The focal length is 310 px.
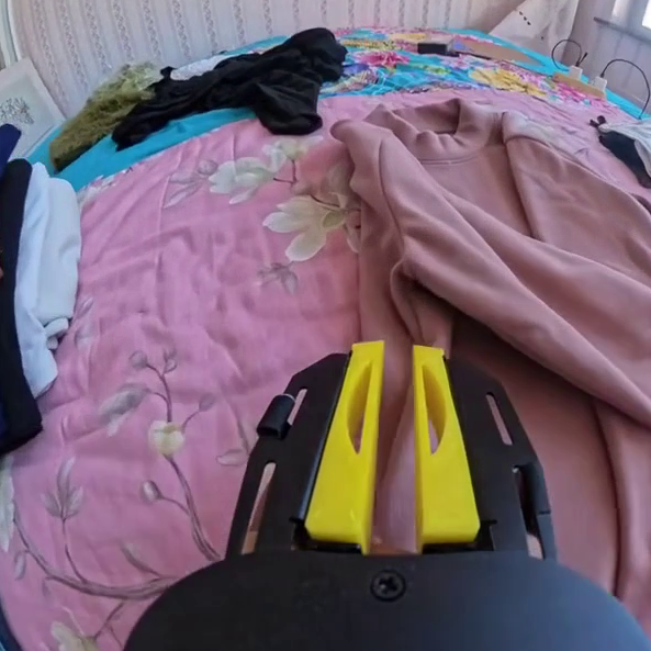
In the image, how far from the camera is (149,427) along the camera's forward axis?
224mm

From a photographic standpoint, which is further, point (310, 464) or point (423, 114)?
point (423, 114)

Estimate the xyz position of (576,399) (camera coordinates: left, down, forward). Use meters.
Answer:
(-0.189, 0.056, 0.177)

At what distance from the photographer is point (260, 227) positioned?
33.8 cm

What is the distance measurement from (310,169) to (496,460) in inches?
16.36

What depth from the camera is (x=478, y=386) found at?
89mm

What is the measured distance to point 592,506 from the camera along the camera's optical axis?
0.431ft

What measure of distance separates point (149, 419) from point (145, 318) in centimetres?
10.5

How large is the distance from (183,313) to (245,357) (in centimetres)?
8.5

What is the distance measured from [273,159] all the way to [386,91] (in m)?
0.377

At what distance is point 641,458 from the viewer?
0.131 m

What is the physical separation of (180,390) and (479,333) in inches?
9.82

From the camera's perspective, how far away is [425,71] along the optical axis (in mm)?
653

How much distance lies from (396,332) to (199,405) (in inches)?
6.57

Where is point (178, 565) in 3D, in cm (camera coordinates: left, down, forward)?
(11.4, 16.1, 16.7)

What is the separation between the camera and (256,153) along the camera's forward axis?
0.433 m

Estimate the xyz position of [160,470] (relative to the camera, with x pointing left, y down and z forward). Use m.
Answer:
(0.129, 0.103, 0.203)

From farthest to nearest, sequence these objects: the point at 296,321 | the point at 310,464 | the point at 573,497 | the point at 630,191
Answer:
the point at 630,191, the point at 296,321, the point at 573,497, the point at 310,464

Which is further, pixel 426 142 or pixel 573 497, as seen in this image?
pixel 426 142

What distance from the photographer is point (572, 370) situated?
169 mm

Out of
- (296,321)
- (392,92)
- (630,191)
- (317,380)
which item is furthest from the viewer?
(392,92)

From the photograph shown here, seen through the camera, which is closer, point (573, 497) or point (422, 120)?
point (573, 497)

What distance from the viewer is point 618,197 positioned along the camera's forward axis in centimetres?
24.0
